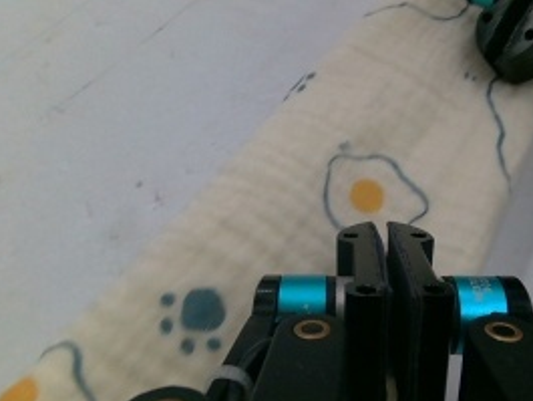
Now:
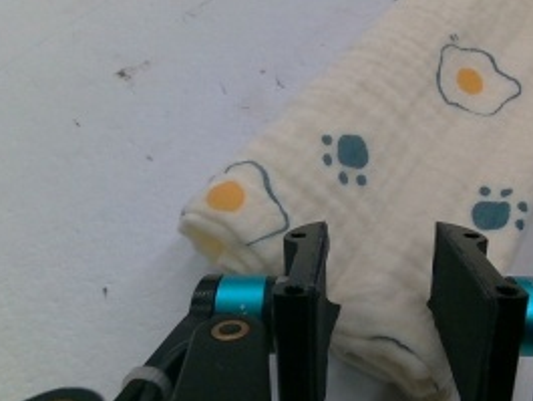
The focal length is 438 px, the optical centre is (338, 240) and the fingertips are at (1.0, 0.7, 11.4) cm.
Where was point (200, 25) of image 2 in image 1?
[68, 123]
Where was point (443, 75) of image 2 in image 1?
[332, 195]
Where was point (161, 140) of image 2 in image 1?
[4, 289]
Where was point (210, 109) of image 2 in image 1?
[70, 242]
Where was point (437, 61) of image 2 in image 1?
[323, 179]
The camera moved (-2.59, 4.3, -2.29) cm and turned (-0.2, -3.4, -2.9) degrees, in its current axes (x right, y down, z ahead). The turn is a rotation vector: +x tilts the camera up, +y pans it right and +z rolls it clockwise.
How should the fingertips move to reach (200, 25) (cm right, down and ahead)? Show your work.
In image 1: (68, 123)
Lens distortion: small
Corrected for the turn = (68, 123) rotated by (0.2, 3.4, 2.9) degrees = (108, 113)
Disparity in x = 108 - 200 = -92 px
Pixels from centre = 108 - 338 = -230 px
Depth = (focal length × move right - pixels from centre × move ahead) / disparity = (438 × (-2.59) - (-230) × (-2.29)) / (-92) = (-1134.42 - 526.7) / (-92) = -1661.12 / (-92) = 18.1 cm
Right of the camera = (x - centre x) × depth / focal length = (200 - 338) × 18.1 / 438 = -5.7 cm
Down from the camera = (y - centre y) × depth / focal length = (25 - 240) × 18.1 / 438 = -8.9 cm
From the fingertips = (right, down, depth) - fingertips = (-5.7, -8.9, 18.1) - (1.0, 0.7, 11.4) = (-6.7, -9.6, 6.7) cm
Is that point where the fingertips would close? no
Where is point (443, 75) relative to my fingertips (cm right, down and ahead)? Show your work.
In image 1: (332, 195)
Lens distortion: small
Corrected for the turn = (332, 195) rotated by (0.2, 3.4, 2.9) degrees = (360, 194)
Disparity in y = 194 - 75 = 119 px
Pixels from centre = 194 - 240 = -46 px
Depth = (focal length × move down - pixels from centre × move ahead) / disparity = (438 × 4.3 - (-46) × (-2.29)) / 119 = (1883.4 - 105.34) / 119 = 1778.06 / 119 = 14.9 cm
Right of the camera = (x - centre x) × depth / focal length = (443 - 338) × 14.9 / 438 = 3.6 cm
Down from the camera = (y - centre y) × depth / focal length = (75 - 240) × 14.9 / 438 = -5.6 cm
From the fingertips = (right, down, depth) - fingertips = (3.6, -5.6, 14.9) - (1.0, 0.7, 11.4) = (2.6, -6.3, 3.5) cm
Is that point where the fingertips would close? no
